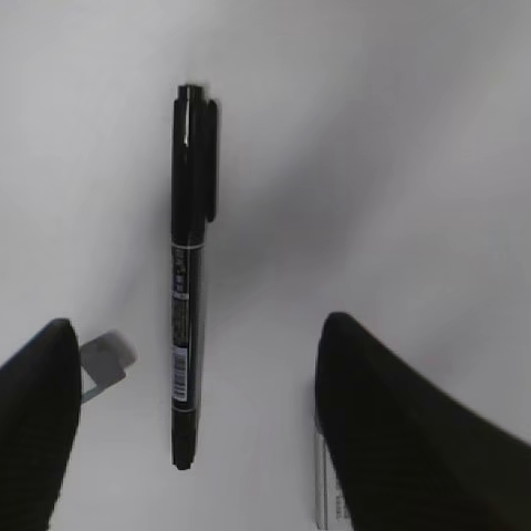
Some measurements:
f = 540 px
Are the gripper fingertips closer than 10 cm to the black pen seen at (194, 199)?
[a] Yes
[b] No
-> a
